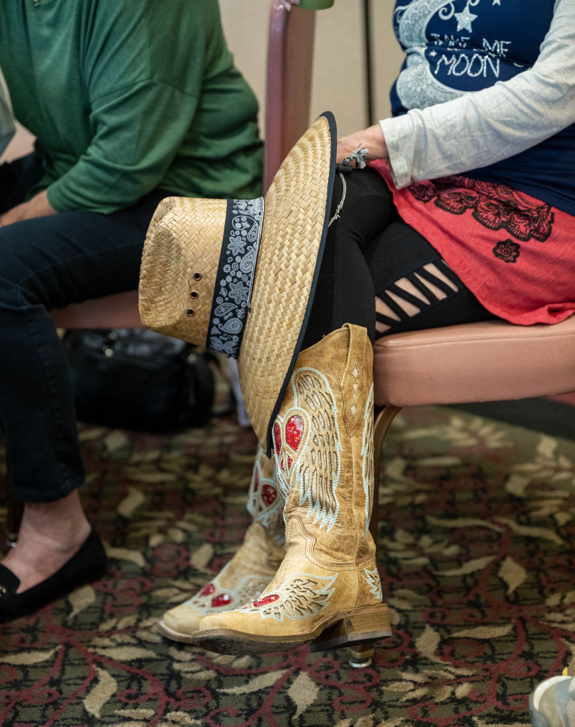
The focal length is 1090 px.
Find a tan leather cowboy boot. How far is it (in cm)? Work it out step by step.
Location: (320, 511)
Opposite edges: (296, 645), (349, 325)
Size in the image = sqrt((349 - 296)**2 + (645 - 325)**2) = 324 px
True size ~ 36.4 cm
Distance from the camera = focal length * true size / size in the image = 1090 * 36.4 / 324 = 122.5 cm
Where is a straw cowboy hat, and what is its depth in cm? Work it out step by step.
Location: (244, 272)
Opposite edges: (253, 426), (322, 115)
Size in the image = sqrt((322 - 253)**2 + (426 - 115)**2) = 319 px
True size ~ 37.5 cm
Distance from the camera = focal length * true size / size in the image = 1090 * 37.5 / 319 = 128.1 cm
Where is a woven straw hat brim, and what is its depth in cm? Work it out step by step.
Location: (287, 272)
Opposite edges: (261, 443), (322, 115)
Size in the image = sqrt((322 - 261)**2 + (443 - 115)**2) = 334 px
True size ~ 38.7 cm
Distance from the camera = focal length * true size / size in the image = 1090 * 38.7 / 334 = 126.3 cm
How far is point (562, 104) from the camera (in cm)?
134.6
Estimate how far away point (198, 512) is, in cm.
185.4
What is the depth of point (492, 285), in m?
1.369
